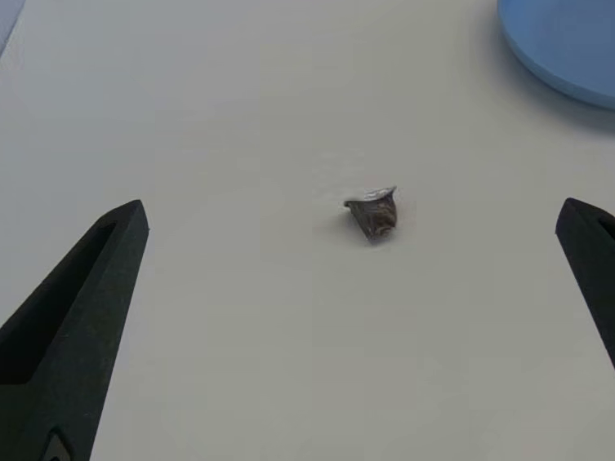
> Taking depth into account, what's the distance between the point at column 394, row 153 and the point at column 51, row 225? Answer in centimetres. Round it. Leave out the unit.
24
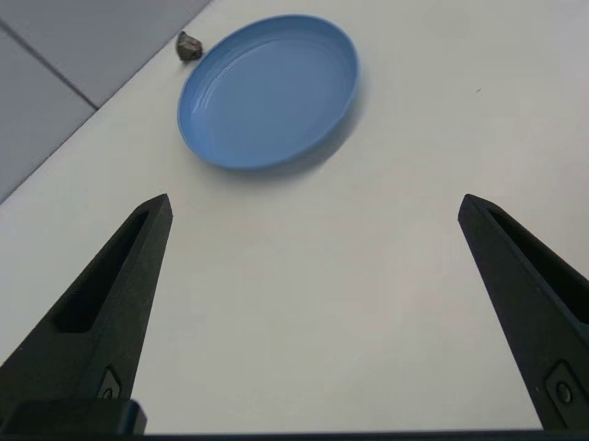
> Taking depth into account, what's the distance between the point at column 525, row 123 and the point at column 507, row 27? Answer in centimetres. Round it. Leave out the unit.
11
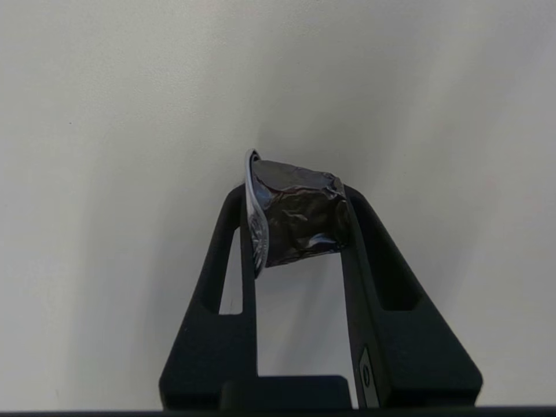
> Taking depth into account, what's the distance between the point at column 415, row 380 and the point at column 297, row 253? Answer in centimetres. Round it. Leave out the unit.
4
